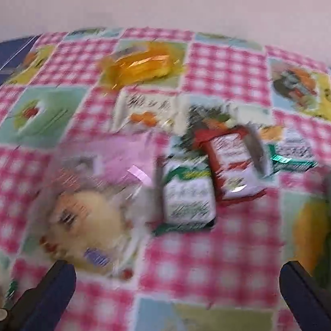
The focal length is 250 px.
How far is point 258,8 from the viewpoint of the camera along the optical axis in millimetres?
342

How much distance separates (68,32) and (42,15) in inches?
3.42

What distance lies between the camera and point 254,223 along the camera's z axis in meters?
0.221

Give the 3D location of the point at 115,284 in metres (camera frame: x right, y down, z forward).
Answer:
(-0.043, 0.100, 0.190)

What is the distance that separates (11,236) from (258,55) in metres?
0.434

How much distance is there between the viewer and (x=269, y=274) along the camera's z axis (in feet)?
0.632

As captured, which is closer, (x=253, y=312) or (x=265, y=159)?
(x=253, y=312)

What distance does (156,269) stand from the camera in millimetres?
198

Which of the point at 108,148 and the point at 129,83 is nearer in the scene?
the point at 108,148

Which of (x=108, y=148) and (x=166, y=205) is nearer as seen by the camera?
(x=166, y=205)

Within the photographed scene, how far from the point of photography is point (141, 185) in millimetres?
228

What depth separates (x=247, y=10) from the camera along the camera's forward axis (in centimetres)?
35.1

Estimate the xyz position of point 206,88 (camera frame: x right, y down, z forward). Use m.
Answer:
(0.055, -0.108, 0.329)

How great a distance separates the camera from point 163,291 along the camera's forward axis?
7.36 inches

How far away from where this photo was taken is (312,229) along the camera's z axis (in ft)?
0.704

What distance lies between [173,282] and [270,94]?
0.930 ft

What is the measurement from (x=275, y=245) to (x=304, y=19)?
38.5 centimetres
